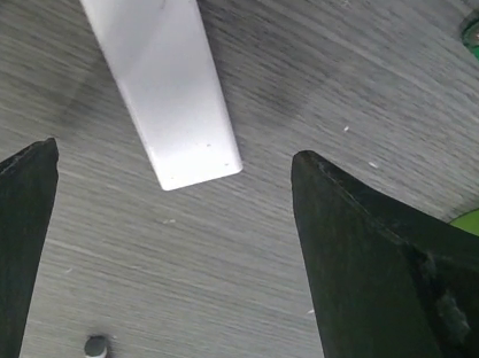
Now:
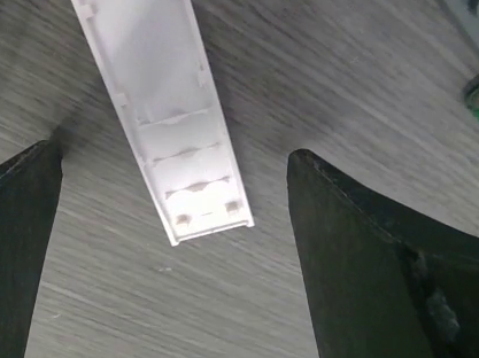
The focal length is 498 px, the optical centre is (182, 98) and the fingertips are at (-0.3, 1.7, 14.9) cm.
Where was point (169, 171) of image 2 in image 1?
[163, 130]
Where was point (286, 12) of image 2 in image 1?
out of view
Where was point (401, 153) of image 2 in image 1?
[398, 94]
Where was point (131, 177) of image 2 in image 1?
[127, 135]
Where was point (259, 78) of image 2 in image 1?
[247, 28]
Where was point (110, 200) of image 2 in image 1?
[109, 159]
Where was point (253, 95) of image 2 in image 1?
[243, 46]
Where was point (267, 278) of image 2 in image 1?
[270, 223]
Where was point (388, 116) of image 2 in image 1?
[383, 58]
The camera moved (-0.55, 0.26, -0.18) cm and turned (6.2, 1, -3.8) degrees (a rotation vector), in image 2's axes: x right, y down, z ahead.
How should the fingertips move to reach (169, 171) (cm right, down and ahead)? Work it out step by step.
Match in image 1: (163, 130)
Lens distortion: small
With the camera's turn undone = (163, 130) rotated by (-6.2, -1, 3.8) degrees = (150, 183)
Disparity in x = 150 - 169 = -19 px
Pixels from centre = 150 - 182 = -32 px
Depth = (focal length * move right - pixels from centre * move ahead) / disparity = (498 * (-0.55) - (-32) * (-0.18)) / (-19) = (-273.9 - 5.76) / (-19) = -279.66 / (-19) = 14.7 cm
Right of the camera = (x - centre x) * depth / focal length = (169 - 182) * 14.7 / 498 = -0.4 cm
Down from the camera = (y - centre y) * depth / focal length = (171 - 98) * 14.7 / 498 = 2.2 cm
From the fingertips = (right, down, depth) - fingertips = (-0.4, 2.2, 14.7) - (-0.3, 1.7, 14.9) = (-0.1, 0.5, -0.2) cm
If I closed now, would that point be between the fingertips? yes
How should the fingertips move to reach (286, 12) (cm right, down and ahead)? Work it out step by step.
Match in image 1: out of view, so can't triangulate
Depth ~ 13.6 cm
Right of the camera = (x - centre x) * depth / focal length = (286 - 182) * 13.6 / 498 = 2.8 cm
Down from the camera = (y - centre y) * depth / focal length = (12 - 98) * 13.6 / 498 = -2.3 cm
From the fingertips = (right, down, depth) - fingertips = (2.8, -2.3, 13.6) - (-0.3, 1.7, 14.9) = (3.1, -4.0, -1.3) cm
If I closed now, would that point be between the fingertips? no
